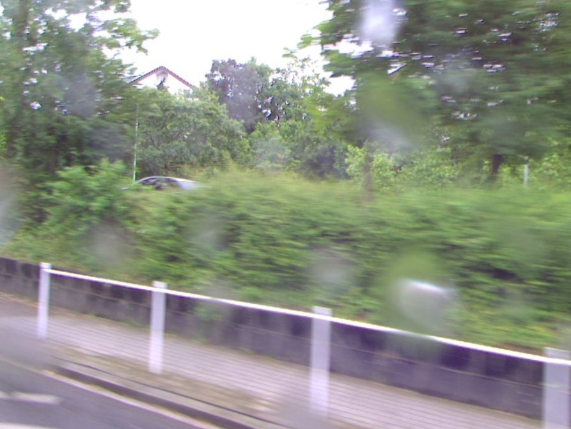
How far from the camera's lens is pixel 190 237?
9.92 meters

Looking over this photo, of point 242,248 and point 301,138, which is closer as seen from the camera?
point 242,248

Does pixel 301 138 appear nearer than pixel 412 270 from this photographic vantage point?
No

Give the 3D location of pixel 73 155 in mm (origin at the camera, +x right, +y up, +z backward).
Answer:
(-4547, 1196, -14503)

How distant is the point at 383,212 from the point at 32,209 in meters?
8.18

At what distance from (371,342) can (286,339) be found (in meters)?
1.18

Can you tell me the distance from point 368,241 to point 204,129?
43701 mm

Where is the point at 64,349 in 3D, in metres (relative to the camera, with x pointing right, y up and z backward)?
(-2.55, -1.53, -7.59)

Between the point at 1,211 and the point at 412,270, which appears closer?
the point at 412,270

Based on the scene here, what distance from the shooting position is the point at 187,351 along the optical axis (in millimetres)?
8109

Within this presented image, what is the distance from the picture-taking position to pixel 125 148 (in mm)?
14148

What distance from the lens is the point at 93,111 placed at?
13930 mm

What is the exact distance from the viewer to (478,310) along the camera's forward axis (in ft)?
23.5

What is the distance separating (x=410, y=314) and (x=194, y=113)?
44.8 metres

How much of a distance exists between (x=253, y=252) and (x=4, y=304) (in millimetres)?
4537

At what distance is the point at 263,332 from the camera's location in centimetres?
825

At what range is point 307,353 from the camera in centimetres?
779

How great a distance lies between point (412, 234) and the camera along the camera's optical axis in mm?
7833

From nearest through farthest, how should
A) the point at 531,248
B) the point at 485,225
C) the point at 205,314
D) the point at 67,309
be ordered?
the point at 531,248
the point at 485,225
the point at 205,314
the point at 67,309

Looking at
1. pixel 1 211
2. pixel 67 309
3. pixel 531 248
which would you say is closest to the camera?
pixel 531 248

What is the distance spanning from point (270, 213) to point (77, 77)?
642 centimetres

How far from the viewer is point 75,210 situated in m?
11.6

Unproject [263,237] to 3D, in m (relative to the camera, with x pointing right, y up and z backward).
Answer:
(-0.29, -0.31, -8.94)
